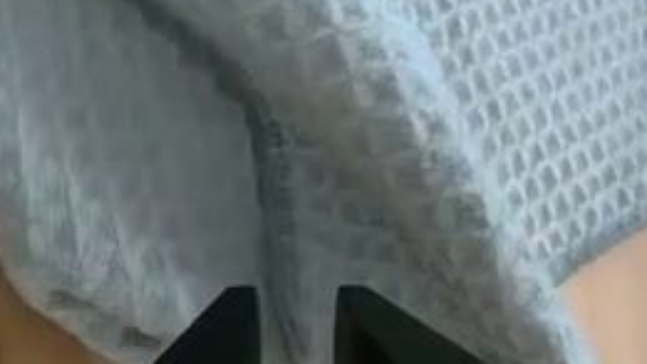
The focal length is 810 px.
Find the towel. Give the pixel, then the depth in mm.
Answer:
[286,258], 146 mm

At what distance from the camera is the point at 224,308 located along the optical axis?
0.096 metres

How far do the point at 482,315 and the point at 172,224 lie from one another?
54 mm

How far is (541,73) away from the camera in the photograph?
0.710 feet

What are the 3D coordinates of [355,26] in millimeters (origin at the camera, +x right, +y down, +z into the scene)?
(5, -26, 135)

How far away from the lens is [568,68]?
222 millimetres

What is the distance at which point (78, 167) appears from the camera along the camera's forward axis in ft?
0.435

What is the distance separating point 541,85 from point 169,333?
0.126 meters

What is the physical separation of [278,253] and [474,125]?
75mm

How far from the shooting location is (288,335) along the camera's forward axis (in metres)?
0.144

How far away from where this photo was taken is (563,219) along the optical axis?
211 mm

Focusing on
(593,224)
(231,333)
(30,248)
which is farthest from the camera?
(593,224)

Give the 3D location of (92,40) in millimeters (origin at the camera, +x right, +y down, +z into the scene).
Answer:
(-42, -26, 143)

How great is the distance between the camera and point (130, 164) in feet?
0.455

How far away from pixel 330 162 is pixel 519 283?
3.8cm

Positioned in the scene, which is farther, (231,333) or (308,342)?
(308,342)

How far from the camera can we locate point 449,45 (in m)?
0.202
